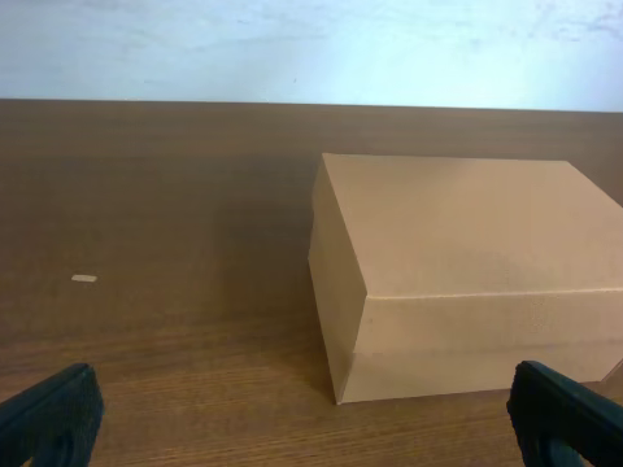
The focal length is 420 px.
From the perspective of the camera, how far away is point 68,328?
0.279m

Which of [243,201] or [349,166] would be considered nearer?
[349,166]

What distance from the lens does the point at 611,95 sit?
72.3cm

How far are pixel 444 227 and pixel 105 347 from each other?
0.738ft

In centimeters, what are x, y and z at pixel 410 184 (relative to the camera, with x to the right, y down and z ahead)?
(6.4, -3.1, 27.2)

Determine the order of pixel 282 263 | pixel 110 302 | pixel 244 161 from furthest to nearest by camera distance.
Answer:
pixel 244 161 → pixel 282 263 → pixel 110 302

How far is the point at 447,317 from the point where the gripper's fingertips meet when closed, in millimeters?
131

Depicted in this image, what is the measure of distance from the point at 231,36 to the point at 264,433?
1.591ft

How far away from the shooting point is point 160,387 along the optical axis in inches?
10.02

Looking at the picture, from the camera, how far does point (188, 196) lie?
41.0cm

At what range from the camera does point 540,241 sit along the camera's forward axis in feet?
0.782

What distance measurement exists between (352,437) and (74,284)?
8.82 inches

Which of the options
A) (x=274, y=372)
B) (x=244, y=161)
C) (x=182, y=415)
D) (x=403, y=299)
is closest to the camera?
(x=403, y=299)

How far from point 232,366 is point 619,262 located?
9.29 inches

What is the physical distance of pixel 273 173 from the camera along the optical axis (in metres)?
0.458

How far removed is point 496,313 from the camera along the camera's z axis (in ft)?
0.690

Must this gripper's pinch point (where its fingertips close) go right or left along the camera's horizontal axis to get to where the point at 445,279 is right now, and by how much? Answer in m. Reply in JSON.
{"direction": "right", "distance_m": 0.067}

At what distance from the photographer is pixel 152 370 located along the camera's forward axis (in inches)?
10.36

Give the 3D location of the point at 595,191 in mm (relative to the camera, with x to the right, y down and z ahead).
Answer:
(199, -30, 293)

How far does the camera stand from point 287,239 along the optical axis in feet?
1.232

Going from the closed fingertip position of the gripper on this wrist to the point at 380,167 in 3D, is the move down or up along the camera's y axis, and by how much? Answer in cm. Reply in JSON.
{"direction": "up", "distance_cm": 7.8}

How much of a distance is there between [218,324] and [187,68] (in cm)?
39.7

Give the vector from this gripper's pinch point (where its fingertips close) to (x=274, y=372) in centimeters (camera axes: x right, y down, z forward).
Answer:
(-2.3, 5.6, 17.6)

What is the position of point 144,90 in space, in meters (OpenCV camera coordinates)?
(-0.223, -0.192, 0.561)

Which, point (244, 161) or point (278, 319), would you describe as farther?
point (244, 161)

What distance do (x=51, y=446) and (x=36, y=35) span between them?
57.4 cm

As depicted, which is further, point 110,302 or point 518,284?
point 110,302
